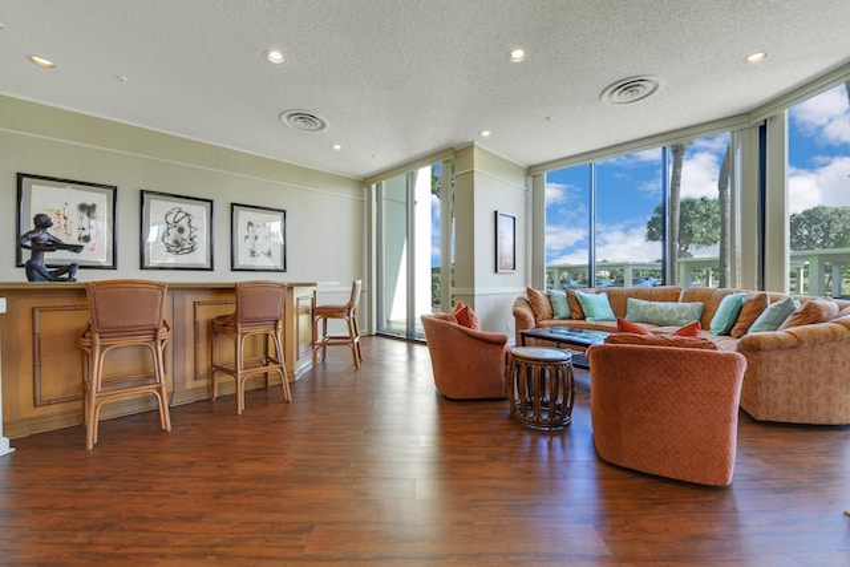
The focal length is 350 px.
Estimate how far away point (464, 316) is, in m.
3.266
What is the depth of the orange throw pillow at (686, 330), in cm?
199.6
